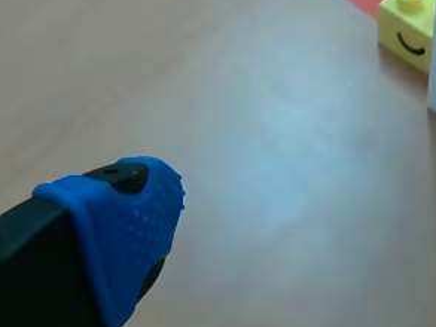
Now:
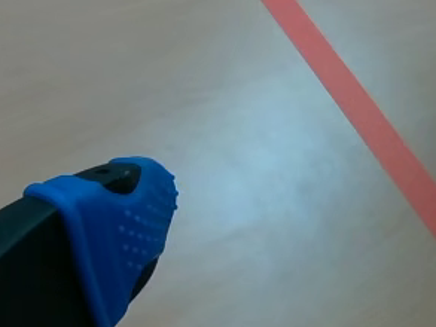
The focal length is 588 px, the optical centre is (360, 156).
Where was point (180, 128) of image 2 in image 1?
[163, 118]
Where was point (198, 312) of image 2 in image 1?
out of view
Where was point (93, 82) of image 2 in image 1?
[21, 91]
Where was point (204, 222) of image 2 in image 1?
[236, 245]
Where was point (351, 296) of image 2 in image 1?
out of view
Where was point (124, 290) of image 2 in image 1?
on the gripper
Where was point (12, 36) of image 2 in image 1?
out of view
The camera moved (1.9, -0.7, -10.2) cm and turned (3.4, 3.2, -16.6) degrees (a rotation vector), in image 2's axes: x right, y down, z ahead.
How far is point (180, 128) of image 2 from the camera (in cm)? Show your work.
Same point in image 1: (163, 118)
Lens distortion: small
Without the rotation = (163, 118) rotated by (-3.4, -3.2, 16.6) degrees = (142, 92)
Parallax in x = 142 − 180 = -38 px
Pixels from centre = 142 − 360 = -218 px
Depth = (focal length × move right − pixels from centre × move ahead) ÷ parallax = (588 × 1.9 − (-218) × (-10.2)) ÷ (-38) = (1117.2 − 2223.6) ÷ (-38) = -1106.4 ÷ (-38) = 29.1 cm
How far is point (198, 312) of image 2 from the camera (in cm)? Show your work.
Same point in image 1: out of view, so can't triangulate
Depth ≈ 25.2 cm
